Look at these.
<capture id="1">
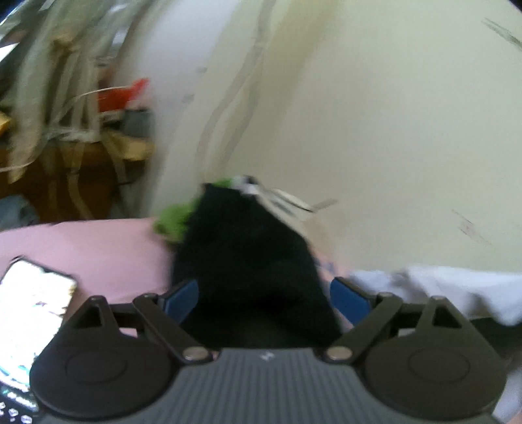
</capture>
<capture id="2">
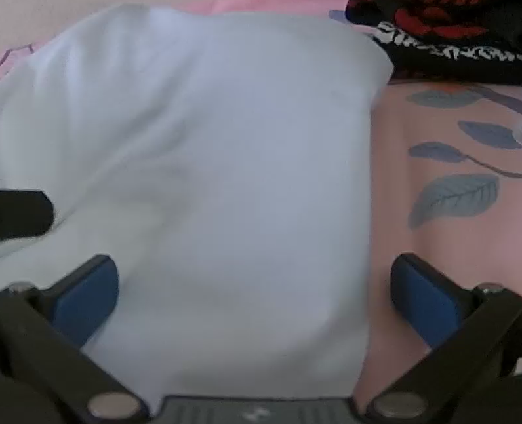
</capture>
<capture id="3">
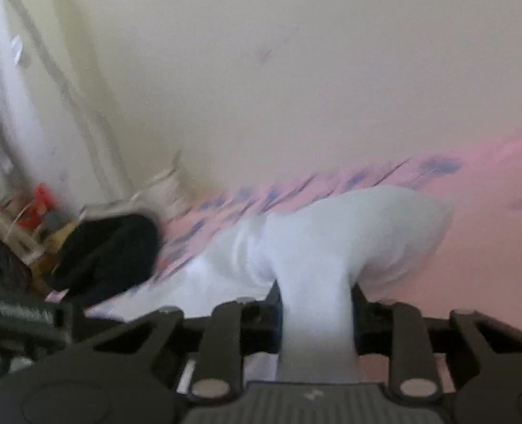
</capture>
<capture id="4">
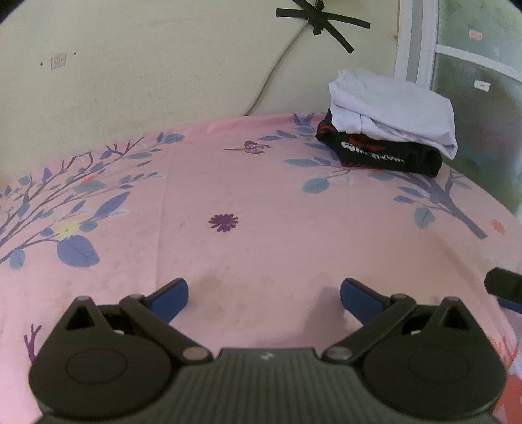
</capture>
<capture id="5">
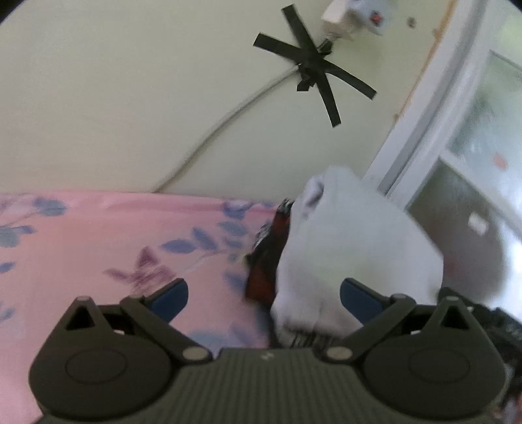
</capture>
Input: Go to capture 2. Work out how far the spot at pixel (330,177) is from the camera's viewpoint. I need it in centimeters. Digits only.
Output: 14.5
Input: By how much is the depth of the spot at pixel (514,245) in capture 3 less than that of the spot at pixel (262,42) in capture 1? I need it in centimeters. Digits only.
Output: 22.0
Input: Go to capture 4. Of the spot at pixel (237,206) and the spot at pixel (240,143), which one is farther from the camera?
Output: spot at pixel (240,143)
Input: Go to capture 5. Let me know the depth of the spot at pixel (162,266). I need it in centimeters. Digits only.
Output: 22.6
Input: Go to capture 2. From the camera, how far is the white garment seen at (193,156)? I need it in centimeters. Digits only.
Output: 17.2
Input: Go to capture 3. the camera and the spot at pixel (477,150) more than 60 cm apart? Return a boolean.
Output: False
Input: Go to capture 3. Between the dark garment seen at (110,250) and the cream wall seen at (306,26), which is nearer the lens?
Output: cream wall
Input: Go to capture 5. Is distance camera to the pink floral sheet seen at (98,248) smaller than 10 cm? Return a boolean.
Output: False
